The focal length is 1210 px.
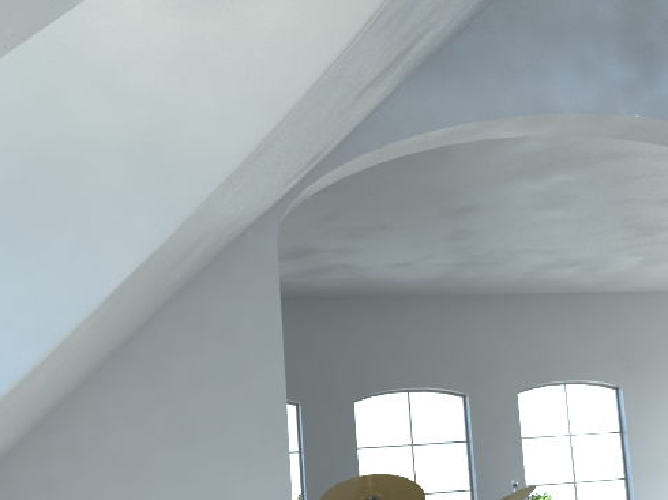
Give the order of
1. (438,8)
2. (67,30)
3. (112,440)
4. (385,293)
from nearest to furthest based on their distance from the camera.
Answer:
(67,30), (438,8), (112,440), (385,293)

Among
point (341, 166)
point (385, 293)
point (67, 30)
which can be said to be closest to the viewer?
point (67, 30)

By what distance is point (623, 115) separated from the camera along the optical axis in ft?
15.6

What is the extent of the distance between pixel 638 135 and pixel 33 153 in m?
2.93

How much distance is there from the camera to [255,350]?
4.21 meters

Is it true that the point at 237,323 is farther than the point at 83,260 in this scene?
Yes

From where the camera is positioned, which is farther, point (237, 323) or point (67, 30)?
point (237, 323)

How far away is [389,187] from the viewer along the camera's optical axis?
6750 millimetres

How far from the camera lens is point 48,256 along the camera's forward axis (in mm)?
2862

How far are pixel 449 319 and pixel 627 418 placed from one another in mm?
1765

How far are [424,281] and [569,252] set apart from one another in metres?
1.22

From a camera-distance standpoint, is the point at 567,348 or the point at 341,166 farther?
the point at 567,348

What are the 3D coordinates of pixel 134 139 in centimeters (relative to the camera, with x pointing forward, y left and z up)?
(281, 45, 25)

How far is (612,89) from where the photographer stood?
477cm

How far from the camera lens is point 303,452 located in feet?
30.7

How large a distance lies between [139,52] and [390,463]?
7.29m

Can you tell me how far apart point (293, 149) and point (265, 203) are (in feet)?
2.02

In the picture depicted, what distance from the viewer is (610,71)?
4788mm

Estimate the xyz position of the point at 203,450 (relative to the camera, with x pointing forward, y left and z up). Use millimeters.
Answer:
(4090, 435, -674)

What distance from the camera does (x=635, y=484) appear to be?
9.88 metres

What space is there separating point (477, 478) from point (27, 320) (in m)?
7.18

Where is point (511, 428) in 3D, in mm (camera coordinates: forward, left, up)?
(9762, -1454, -1462)

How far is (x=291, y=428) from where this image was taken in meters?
9.49
